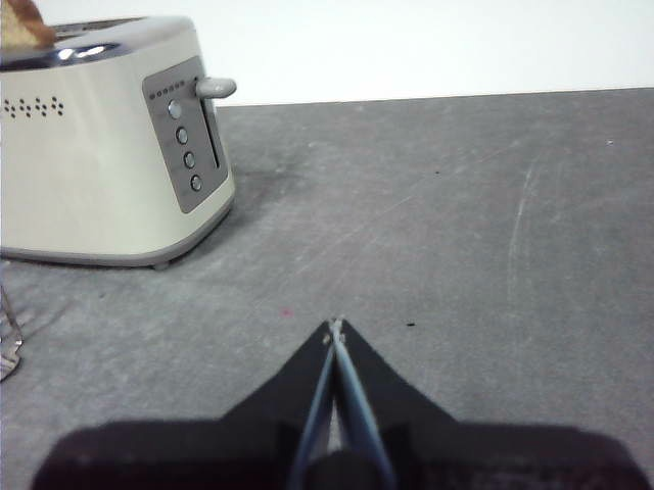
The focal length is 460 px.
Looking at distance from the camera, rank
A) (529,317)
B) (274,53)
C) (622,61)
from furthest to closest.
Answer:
(274,53), (622,61), (529,317)

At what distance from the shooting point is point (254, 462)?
0.173 feet

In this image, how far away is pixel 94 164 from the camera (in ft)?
1.10

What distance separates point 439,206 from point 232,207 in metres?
0.21

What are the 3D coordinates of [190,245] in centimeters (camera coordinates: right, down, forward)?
(-12.5, 0.2, 39.9)

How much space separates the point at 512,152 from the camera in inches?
20.74

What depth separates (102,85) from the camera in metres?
0.31

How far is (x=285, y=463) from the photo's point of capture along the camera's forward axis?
64 mm

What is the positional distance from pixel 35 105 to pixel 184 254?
16.0 cm

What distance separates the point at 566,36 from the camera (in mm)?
649

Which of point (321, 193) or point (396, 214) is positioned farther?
point (321, 193)

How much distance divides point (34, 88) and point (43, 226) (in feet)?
0.40

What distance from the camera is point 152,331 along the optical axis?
33.2cm

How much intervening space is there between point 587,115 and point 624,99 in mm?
88

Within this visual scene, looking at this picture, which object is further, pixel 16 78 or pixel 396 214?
pixel 396 214

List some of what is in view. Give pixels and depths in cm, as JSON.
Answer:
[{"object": "toaster", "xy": [97, 153], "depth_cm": 33.0}]

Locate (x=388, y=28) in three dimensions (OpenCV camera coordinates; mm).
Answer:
(81, -325, 698)

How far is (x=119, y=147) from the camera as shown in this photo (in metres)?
0.33
